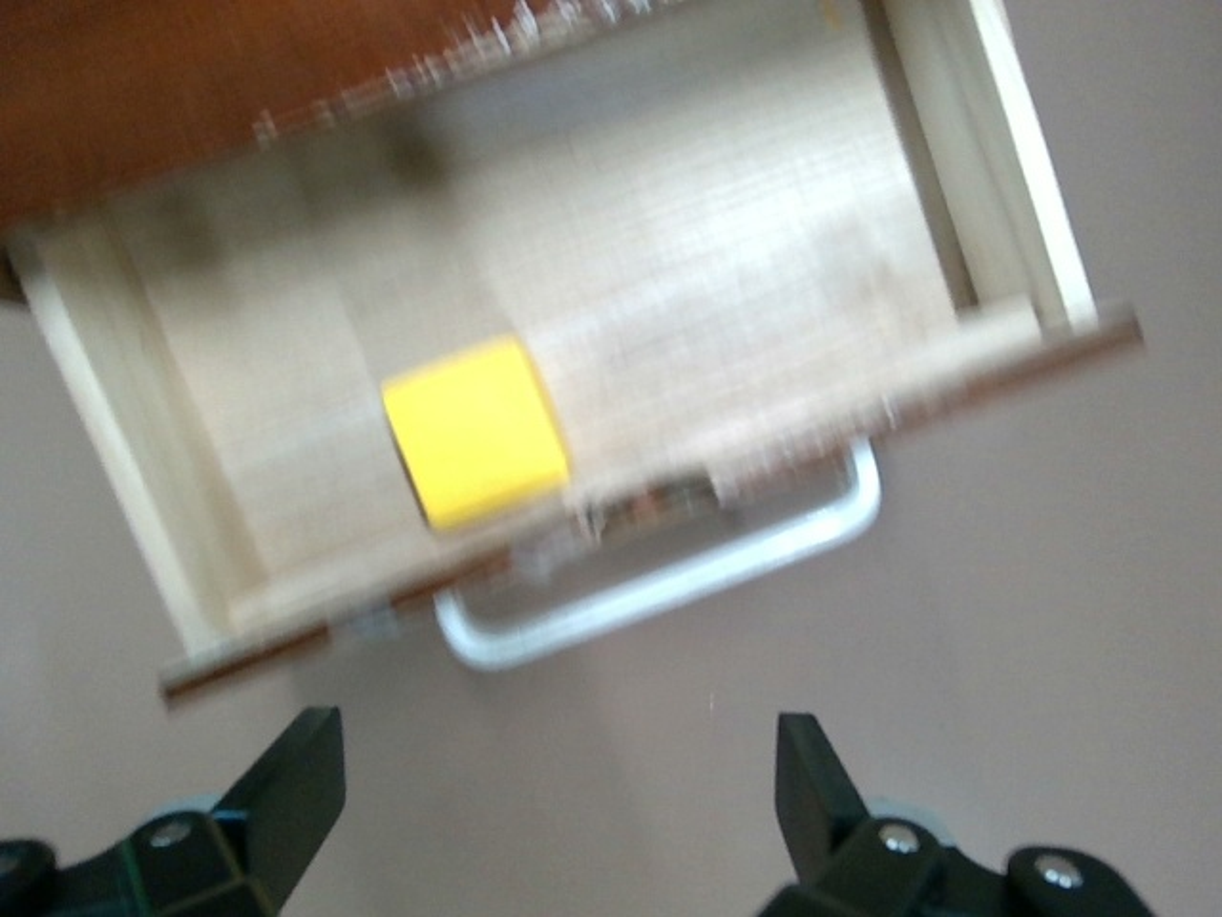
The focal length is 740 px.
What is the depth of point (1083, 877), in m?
0.09
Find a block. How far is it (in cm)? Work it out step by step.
Pixel: (474, 430)
Edge pixels: (447, 357), (506, 508)
Span in the image = sqrt((506 - 447)**2 + (508 - 357)**2) = 162 px
Real span ~ 5.3 cm
Distance from the camera = focal length * real span / span in the image = 740 * 5.3 / 162 = 24.2 cm
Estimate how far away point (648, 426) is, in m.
0.29
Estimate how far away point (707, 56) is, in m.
0.28
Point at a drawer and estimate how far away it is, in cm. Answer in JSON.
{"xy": [764, 213], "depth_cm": 28.8}
